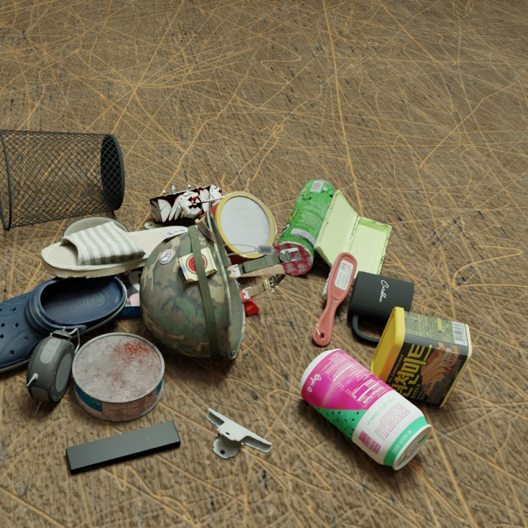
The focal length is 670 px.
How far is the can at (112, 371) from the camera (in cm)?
96.6
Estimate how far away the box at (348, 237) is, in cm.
121.8
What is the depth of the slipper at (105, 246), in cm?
107.8
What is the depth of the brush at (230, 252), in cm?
123.1
